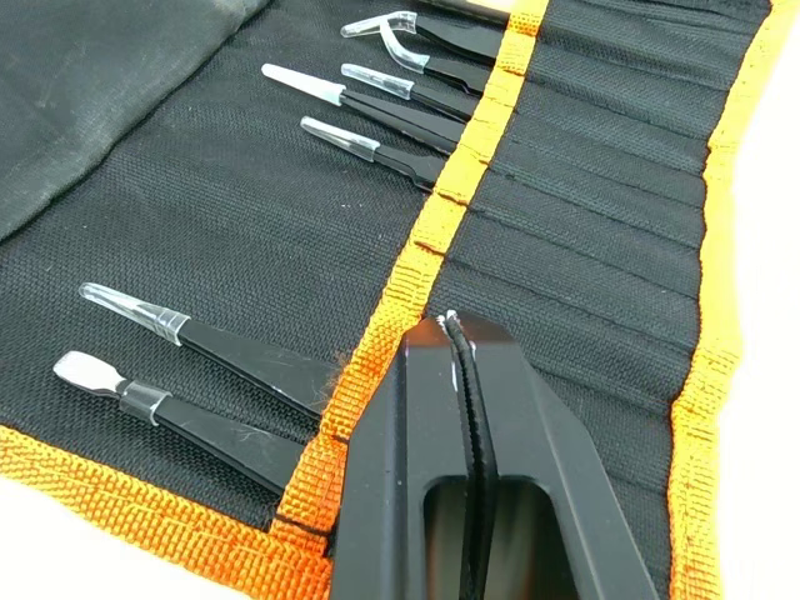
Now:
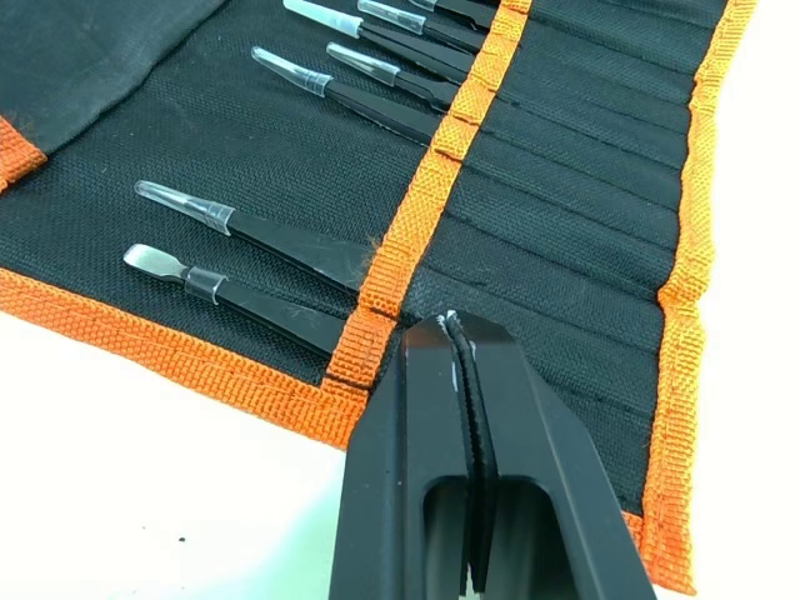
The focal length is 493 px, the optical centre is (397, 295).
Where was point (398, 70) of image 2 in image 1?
[377, 145]
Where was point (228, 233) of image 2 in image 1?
[178, 343]
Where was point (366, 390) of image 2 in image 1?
[324, 536]
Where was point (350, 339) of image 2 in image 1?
[307, 472]
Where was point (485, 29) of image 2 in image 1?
[478, 93]
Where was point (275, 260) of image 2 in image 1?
[231, 373]
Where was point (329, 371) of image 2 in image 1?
[280, 512]
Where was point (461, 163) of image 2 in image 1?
[444, 256]
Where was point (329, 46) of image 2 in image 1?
[303, 120]
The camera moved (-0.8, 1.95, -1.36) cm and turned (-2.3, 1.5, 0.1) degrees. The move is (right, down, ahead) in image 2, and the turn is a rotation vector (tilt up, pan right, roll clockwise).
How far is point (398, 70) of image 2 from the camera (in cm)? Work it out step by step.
Match in image 1: (377, 145)
Lens distortion: small
Without the rotation = (377, 145) rotated by (2.3, -1.5, -0.1) degrees = (363, 123)
Disparity in y = 123 - 70 = 53 px
Pixels from centre = 123 - 295 = -172 px
Depth = (focal length * move down - pixels from centre * move ahead) / disparity = (493 * 1.95 - (-172) * (-1.36)) / 53 = (961.35 - 233.92) / 53 = 727.43 / 53 = 13.7 cm
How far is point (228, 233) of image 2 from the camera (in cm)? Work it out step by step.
Match in image 1: (178, 343)
Lens distortion: small
Without the rotation = (178, 343) rotated by (2.3, -1.5, -0.1) degrees = (163, 324)
Disparity in y = 324 - 233 = 91 px
Pixels from centre = 324 - 295 = 29 px
Depth = (focal length * move down - pixels from centre * move ahead) / disparity = (493 * 1.95 - 29 * (-1.36)) / 91 = (961.35 - (-39.44)) / 91 = 1000.79 / 91 = 11.0 cm
